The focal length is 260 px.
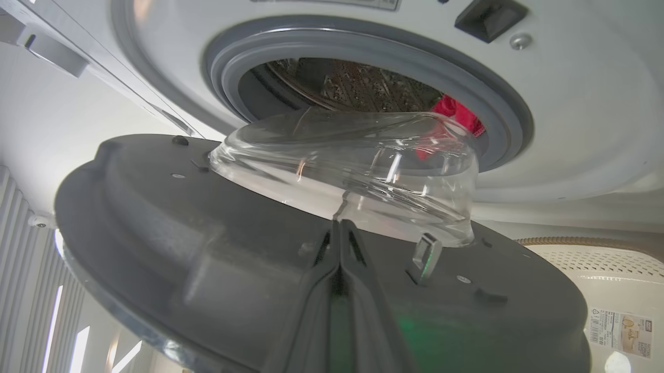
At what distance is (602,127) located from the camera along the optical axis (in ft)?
0.463

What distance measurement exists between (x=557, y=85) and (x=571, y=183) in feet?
0.537

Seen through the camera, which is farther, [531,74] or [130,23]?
[130,23]

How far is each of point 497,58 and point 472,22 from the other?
26 millimetres

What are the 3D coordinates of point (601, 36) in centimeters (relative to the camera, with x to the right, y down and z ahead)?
(10.3, -5.6, 8.9)

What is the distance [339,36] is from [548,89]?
0.114 metres

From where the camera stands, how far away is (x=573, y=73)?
112 mm

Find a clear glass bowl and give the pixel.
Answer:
[347, 160]

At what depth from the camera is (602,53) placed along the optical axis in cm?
9.5

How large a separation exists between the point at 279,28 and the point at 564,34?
136 mm

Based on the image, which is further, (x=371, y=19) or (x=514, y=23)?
(x=371, y=19)

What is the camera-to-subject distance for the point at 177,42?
18.6 centimetres

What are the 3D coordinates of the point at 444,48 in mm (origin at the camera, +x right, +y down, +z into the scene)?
(57, -67, 123)

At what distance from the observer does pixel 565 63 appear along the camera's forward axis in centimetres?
10.8

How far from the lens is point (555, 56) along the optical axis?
10.6cm

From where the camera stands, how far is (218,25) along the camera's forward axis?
0.156 metres

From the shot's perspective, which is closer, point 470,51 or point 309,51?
point 470,51

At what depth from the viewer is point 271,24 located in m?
0.144
